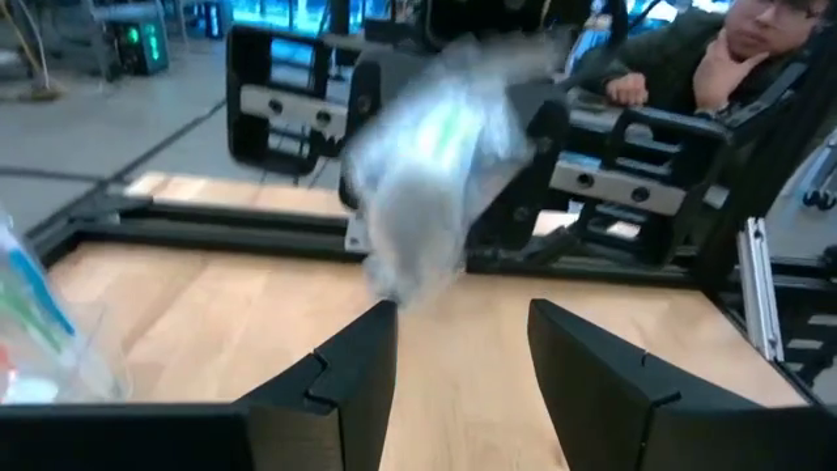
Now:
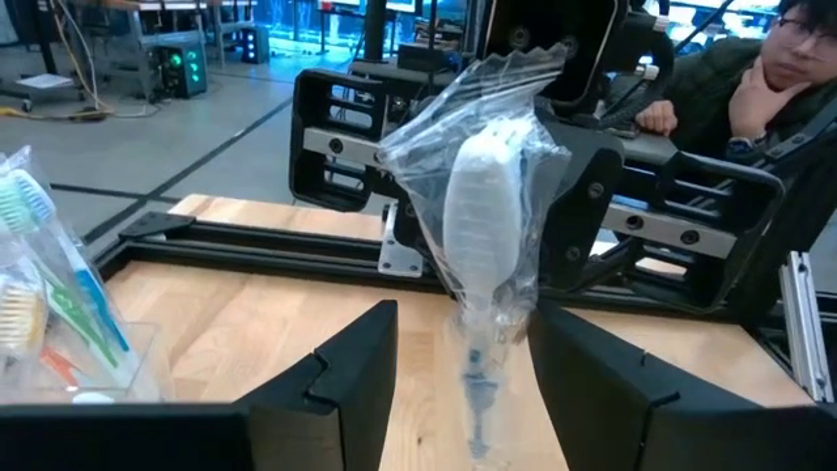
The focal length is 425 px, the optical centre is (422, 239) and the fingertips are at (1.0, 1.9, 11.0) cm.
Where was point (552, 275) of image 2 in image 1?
[501, 237]
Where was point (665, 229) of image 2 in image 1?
[615, 187]
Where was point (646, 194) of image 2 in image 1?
[597, 151]
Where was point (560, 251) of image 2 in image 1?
[508, 213]
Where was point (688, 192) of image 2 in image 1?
[638, 150]
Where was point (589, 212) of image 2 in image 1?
[536, 171]
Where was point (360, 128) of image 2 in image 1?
[300, 87]
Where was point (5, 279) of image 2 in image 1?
out of view
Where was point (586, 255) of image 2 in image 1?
[534, 216]
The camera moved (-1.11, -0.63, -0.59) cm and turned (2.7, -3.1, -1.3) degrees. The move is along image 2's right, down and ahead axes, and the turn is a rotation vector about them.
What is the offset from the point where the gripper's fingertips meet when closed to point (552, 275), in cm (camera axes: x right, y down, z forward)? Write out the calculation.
Same point in image 1: (501, 237)
Lens distortion: small
Corrected for the turn = (501, 237) rotated by (-2.7, 3.1, 1.3) degrees = (525, 259)
Disparity in x = 525 - 552 = -27 px
Pixels from centre = 525 - 422 = 103 px
Depth = (focal length · move right - pixels from centre · move ahead) / disparity = (425 · (-1.11) - 103 · (-0.59)) / (-27) = (-471.75 - (-60.77)) / (-27) = -410.98 / (-27) = 15.2 cm
Right of the camera = (x - centre x) · depth / focal length = (552 - 422) · 15.2 / 425 = 4.6 cm
Down from the camera = (y - centre y) · depth / focal length = (275 - 239) · 15.2 / 425 = 1.3 cm
From the fingertips = (right, down, depth) - fingertips = (4.6, 1.3, 15.2) - (1.0, 1.9, 11.0) = (3.6, -0.6, 4.2) cm
Would closing now pinch that exact spot? no
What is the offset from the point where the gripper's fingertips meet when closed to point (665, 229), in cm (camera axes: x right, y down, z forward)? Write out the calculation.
Same point in image 1: (615, 187)
Lens distortion: small, but the point shifts too little to triangulate reliably
Estimated depth ≈ 15.7 cm
Right of the camera = (x - centre x) · depth / focal length = (665 - 422) · 15.7 / 425 = 9.0 cm
Down from the camera = (y - centre y) · depth / focal length = (229 - 239) · 15.7 / 425 = -0.4 cm
From the fingertips = (right, down, depth) - fingertips = (9.0, -0.4, 15.7) - (1.0, 1.9, 11.0) = (8.0, -2.3, 4.7) cm
Would closing now pinch that exact spot? no
